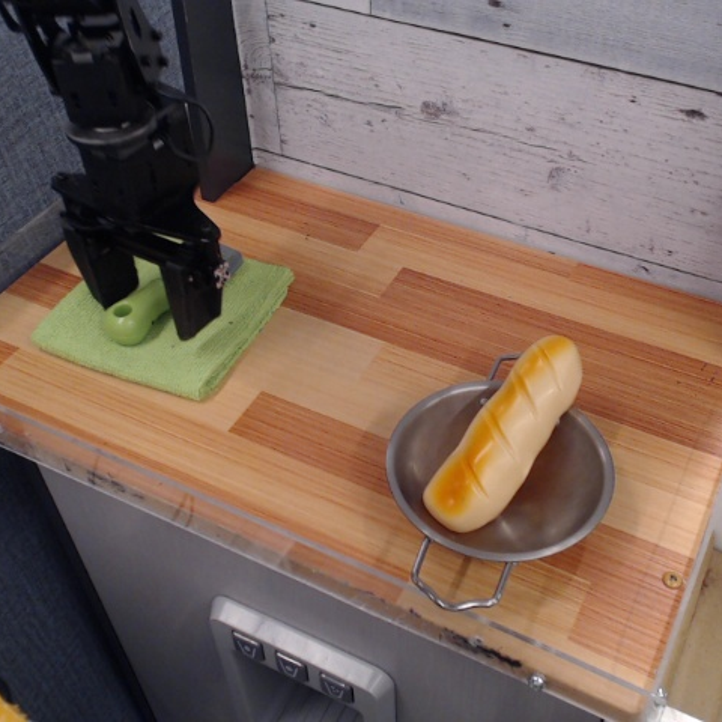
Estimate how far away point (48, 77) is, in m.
0.39
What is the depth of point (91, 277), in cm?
46.8
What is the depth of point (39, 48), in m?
0.38
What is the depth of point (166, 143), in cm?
42.2
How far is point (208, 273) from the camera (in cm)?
42.8
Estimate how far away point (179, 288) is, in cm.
43.1
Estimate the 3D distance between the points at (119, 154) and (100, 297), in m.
0.10
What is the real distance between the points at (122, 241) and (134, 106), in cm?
7.8
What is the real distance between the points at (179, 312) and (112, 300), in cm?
6.2
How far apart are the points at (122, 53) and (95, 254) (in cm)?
11.8
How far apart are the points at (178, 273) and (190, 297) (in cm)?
1.5
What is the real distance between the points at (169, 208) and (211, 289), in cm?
4.8
